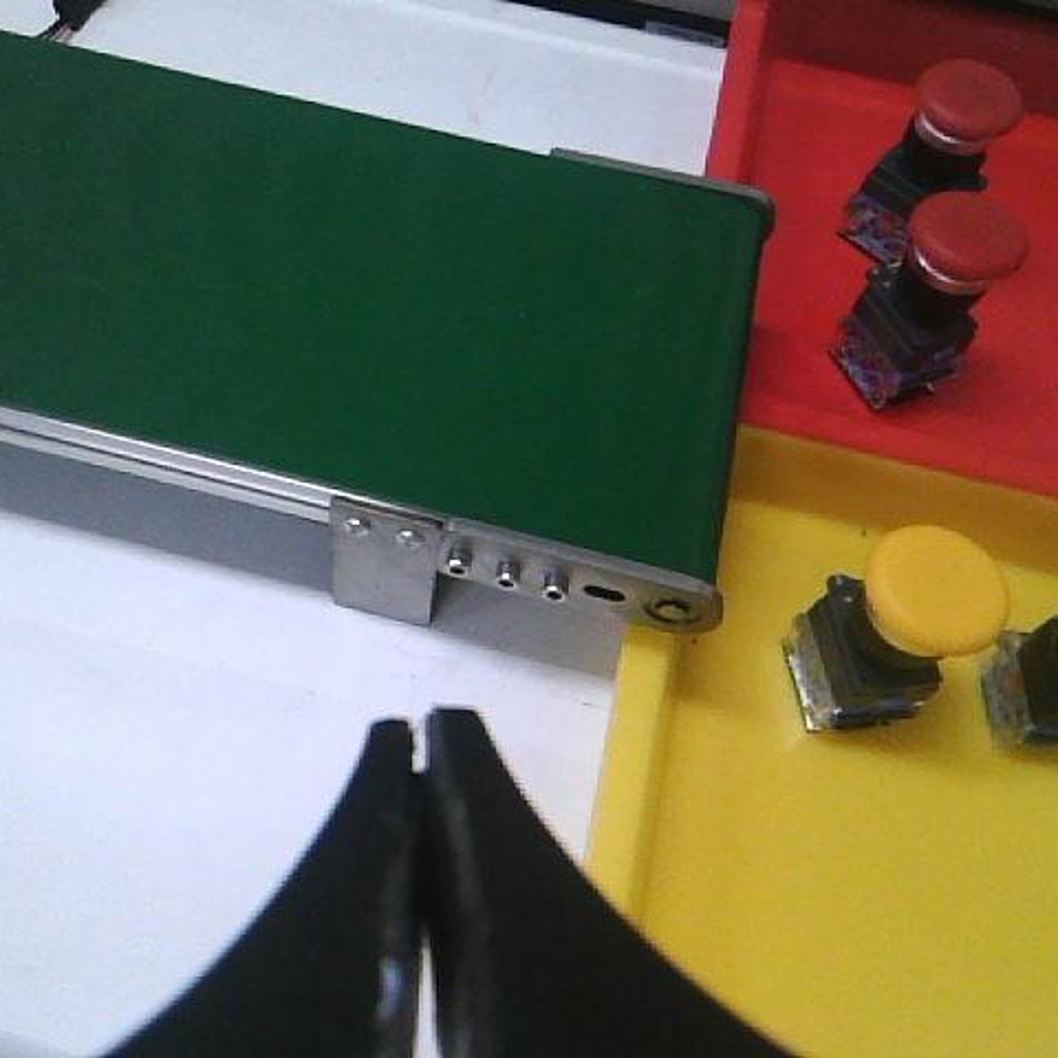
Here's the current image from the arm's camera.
Operator: Suppose the yellow tray near <907, 887> gets flicked horizontally so it leaves the picture as soon as possible. Does it go left or right?
Robot: right
Operator: From the middle of the image, which direction, left or right, should a sideways sweep go so that it meets the yellow tray near <907, 887> on its way to the border?
Robot: right
Operator: Suppose someone pokes the red button near <970, 100> so it slides left in the picture; does it go toward the centre or away from the centre of the frame?
Robot: toward the centre
